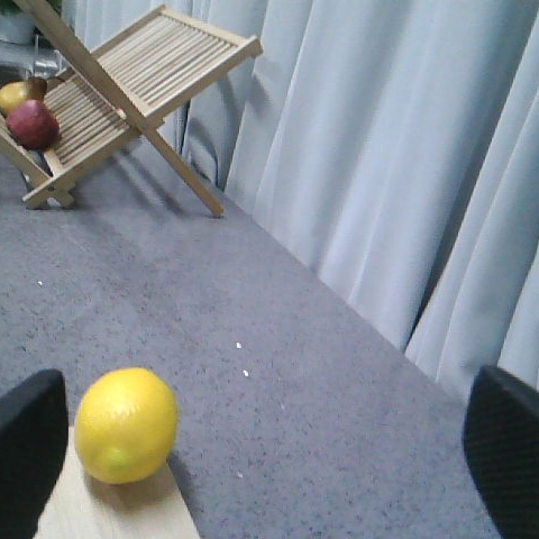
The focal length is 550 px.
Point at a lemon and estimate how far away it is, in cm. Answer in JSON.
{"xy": [127, 416], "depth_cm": 32.3}
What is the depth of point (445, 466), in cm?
47.8
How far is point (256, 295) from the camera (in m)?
0.673
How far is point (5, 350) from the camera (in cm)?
47.6
